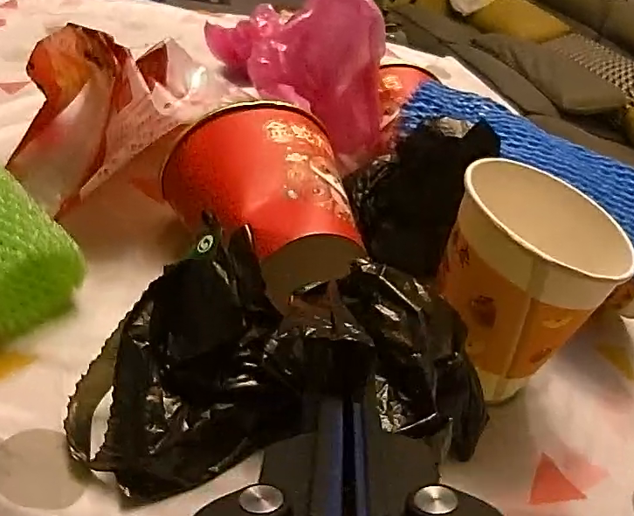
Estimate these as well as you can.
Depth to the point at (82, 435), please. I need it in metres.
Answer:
0.145 metres
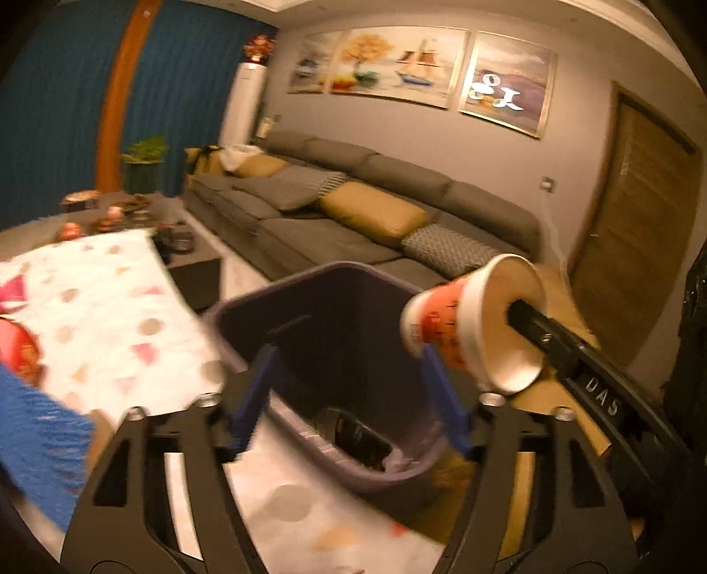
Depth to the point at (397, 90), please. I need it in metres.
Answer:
1.720 metres
